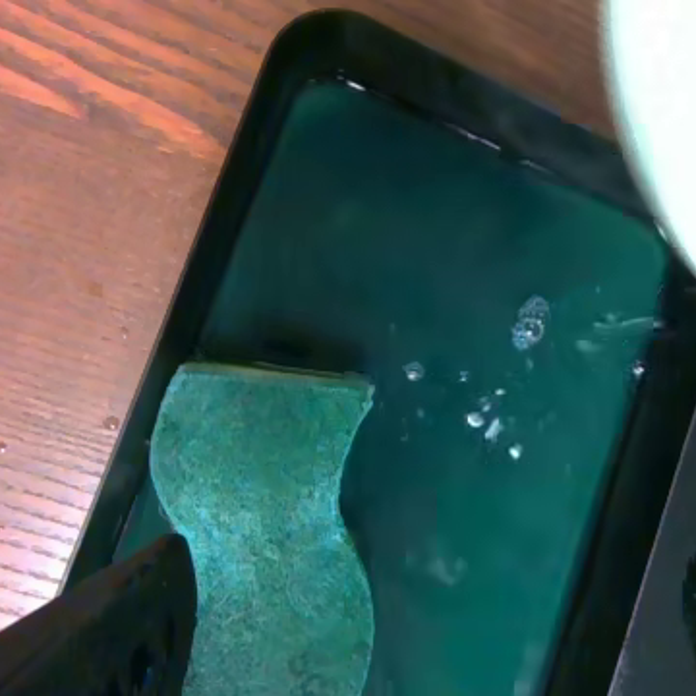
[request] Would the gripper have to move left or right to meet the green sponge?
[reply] left
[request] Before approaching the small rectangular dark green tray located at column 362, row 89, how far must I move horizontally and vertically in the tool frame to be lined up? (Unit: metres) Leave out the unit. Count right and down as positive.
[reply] (-0.030, -0.056)
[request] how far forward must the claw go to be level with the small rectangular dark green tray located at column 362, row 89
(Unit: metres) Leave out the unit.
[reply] 0.194
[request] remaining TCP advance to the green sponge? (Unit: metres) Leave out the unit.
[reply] 0.102
